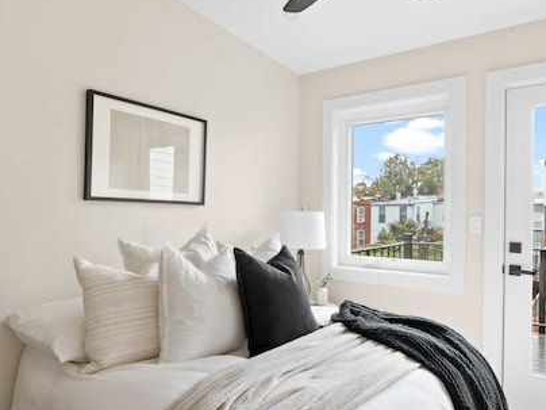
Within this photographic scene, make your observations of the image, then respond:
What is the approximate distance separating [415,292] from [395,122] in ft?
4.20

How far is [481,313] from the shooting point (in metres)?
2.68

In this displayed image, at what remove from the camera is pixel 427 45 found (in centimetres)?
297

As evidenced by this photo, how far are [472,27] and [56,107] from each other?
95.8 inches

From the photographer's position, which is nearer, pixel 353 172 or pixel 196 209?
pixel 196 209

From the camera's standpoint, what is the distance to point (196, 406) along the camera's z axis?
1.28 m

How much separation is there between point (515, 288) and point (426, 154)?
109 cm

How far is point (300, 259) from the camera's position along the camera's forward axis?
10.5 ft

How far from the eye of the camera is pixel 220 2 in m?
2.70

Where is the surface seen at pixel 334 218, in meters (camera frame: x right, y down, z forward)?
(0.50, 0.11, 3.45)

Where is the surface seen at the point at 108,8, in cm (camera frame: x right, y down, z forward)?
(-85, -102, 237)

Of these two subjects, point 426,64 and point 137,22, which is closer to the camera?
point 137,22

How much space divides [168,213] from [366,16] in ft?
5.63

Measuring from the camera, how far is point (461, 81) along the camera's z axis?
281cm

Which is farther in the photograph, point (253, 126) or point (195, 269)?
point (253, 126)

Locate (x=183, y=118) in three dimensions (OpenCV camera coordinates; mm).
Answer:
(-537, -521, 2697)

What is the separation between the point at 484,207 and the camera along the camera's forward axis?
269 cm

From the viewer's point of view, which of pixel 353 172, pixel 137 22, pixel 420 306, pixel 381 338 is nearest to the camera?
pixel 381 338

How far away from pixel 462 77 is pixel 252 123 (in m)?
1.48

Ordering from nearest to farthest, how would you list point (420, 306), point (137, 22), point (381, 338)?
point (381, 338) < point (137, 22) < point (420, 306)

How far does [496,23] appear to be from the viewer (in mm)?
2624

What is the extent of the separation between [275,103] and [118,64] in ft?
4.35

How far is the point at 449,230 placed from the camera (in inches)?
114
